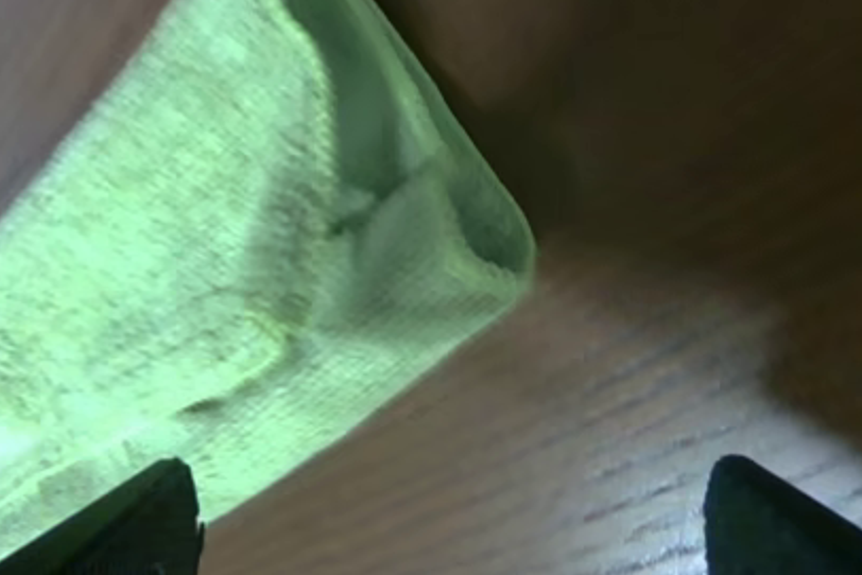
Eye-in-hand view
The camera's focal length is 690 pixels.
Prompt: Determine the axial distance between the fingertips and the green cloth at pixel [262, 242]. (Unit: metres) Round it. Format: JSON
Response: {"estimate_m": 0.07}

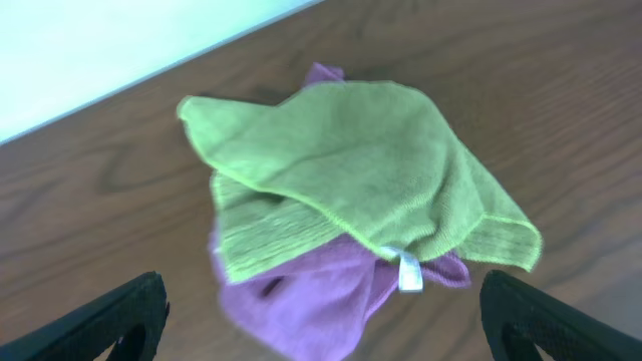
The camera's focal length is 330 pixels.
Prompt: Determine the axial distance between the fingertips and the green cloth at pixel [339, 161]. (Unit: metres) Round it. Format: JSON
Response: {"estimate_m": 0.16}

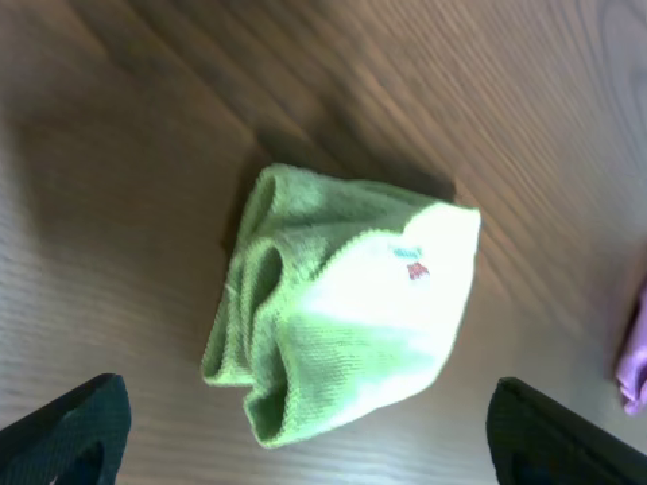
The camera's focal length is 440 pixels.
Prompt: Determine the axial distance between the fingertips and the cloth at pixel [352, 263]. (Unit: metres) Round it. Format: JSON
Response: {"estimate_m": 0.08}

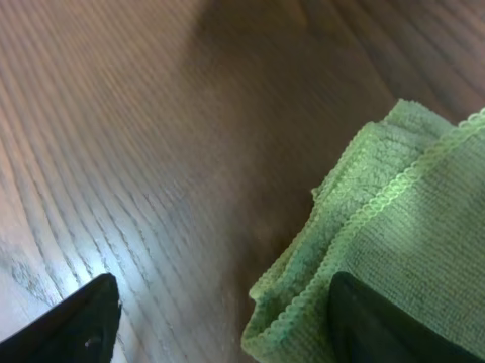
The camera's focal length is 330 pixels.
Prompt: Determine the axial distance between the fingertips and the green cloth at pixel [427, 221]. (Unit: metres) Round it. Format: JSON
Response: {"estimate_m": 0.02}

